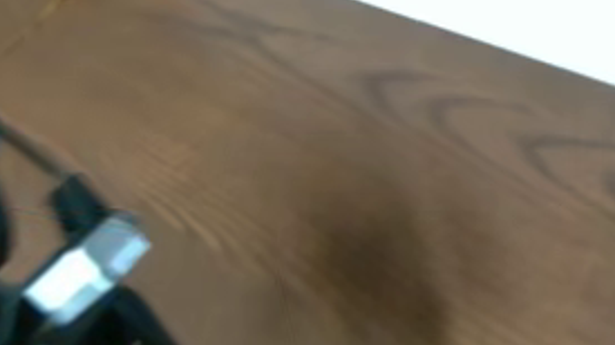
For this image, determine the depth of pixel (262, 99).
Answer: Around 86.2 centimeters.
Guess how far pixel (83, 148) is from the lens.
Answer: About 91.3 centimeters from the camera.
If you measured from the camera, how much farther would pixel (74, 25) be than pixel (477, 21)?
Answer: Something like 28.6 centimeters.
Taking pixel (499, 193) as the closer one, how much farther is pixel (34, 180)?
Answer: Pixel (34, 180) is farther by 22.4 centimeters.
